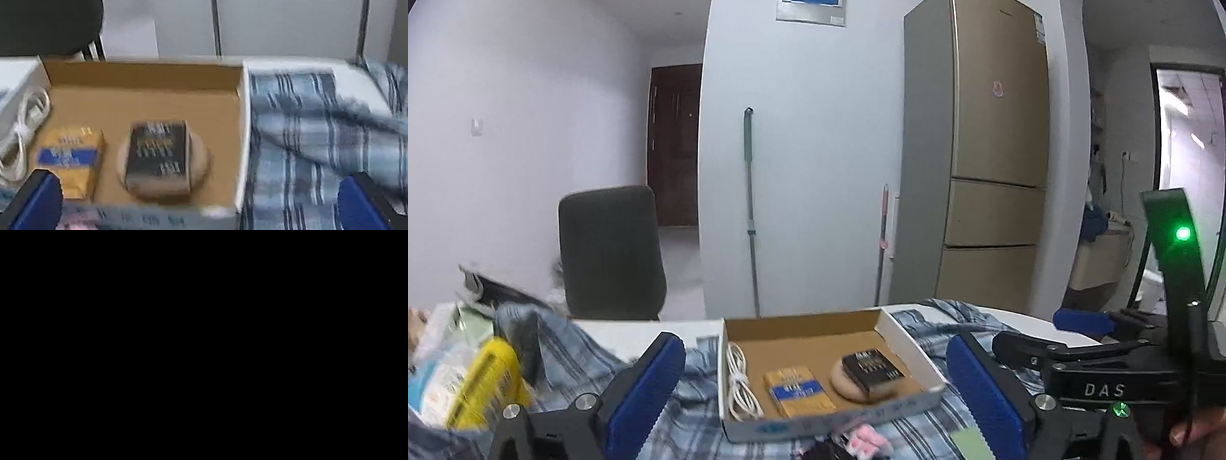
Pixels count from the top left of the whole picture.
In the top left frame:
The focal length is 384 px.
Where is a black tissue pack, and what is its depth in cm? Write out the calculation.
Location: (159, 155)
Edges: (127, 157), (189, 157)
Apparent size = 189 − 127 = 62 px
Real size ≈ 4.9 cm
Distance from the camera = focal length × real size / apparent size = 384 × 4.9 / 62 = 30.3 cm
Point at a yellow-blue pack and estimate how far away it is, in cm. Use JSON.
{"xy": [71, 159], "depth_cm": 32.2}
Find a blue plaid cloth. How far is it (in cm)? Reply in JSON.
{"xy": [310, 152], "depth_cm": 32.6}
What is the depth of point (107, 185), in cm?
31.8
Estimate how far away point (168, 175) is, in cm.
27.7
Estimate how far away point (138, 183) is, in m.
0.278
